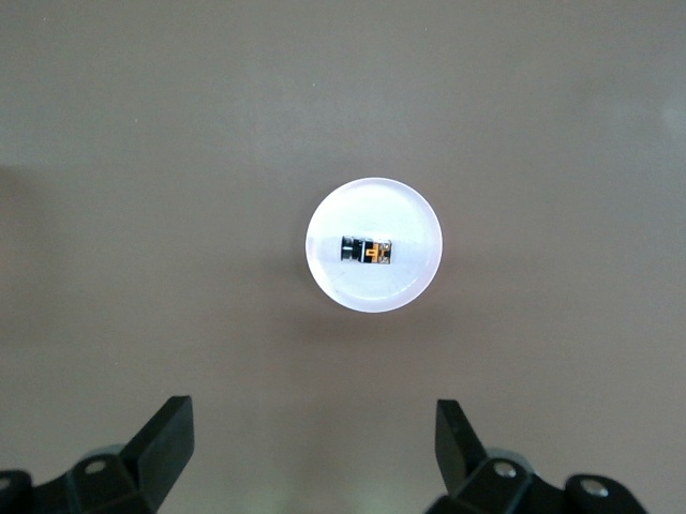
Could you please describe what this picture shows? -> A small black and orange cylindrical item, which looks like a battery or an electrical part, sits in a round white dish on a plain greyish-brown surface, with two dark gripper fingers at the bottom edge.
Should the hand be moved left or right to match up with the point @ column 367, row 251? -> I'd say right.
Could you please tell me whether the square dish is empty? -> The dish is actually round, and it isn't empty.
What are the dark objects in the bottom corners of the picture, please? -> They are the black fingers of the gripper.
